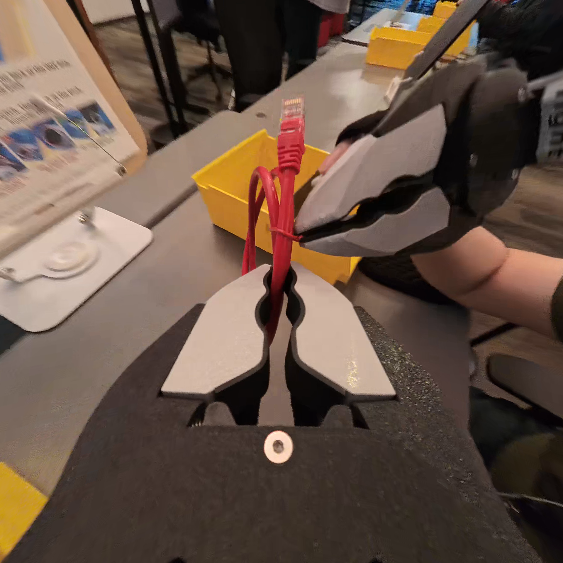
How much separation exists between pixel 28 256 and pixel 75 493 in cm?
51.0

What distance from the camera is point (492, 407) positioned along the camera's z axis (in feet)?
1.45

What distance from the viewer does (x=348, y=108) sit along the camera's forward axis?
890 mm

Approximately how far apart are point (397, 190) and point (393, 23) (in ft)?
7.71

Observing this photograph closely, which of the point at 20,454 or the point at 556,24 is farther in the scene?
the point at 556,24

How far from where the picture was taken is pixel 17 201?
246 mm

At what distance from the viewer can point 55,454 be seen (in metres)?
0.26

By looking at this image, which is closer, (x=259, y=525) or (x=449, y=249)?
(x=259, y=525)

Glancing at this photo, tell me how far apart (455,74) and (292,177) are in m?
0.09

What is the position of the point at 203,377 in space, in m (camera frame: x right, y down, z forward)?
(-0.022, 0.027, 0.067)

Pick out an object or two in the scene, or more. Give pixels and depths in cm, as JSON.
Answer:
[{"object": "plug", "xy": [291, 112], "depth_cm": 11.3}]

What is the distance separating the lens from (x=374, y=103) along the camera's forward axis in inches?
36.94

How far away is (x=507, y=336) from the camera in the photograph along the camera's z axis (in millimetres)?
1166

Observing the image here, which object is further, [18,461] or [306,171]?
[306,171]

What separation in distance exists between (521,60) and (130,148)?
6.571 ft

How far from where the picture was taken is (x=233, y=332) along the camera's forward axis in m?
0.08

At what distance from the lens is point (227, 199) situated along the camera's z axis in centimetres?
37.3

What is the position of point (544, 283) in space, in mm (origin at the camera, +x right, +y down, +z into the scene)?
(328, 3, 294)
